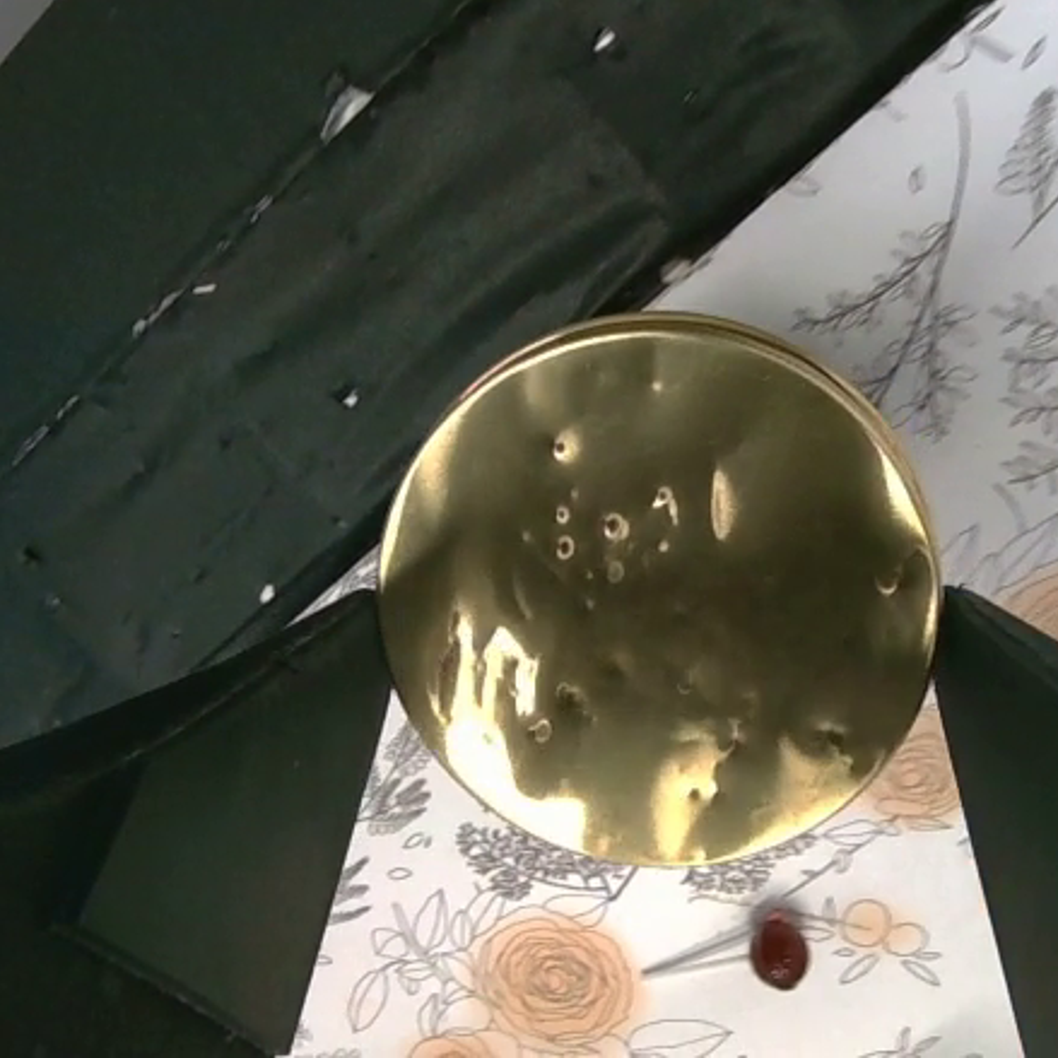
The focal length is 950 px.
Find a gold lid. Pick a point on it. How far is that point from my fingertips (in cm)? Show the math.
Where the fingertips would meet: at (662, 612), depth ≈ 14.9 cm
Gold lid: at (661, 586), depth ≈ 12.6 cm
Forward = object depth - fingertip depth = 12.6 - 14.9 = -2.3 cm
Right of the fingertips ≈ 0.0 cm
Down from the fingertips ≈ -0.6 cm
Total distance = √(forward² + right² + down²) = √((-2.3)² + 0.0² + (-0.6)²) = 2.4 cm
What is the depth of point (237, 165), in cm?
19.2
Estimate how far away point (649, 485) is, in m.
0.123
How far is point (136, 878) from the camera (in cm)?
7.7
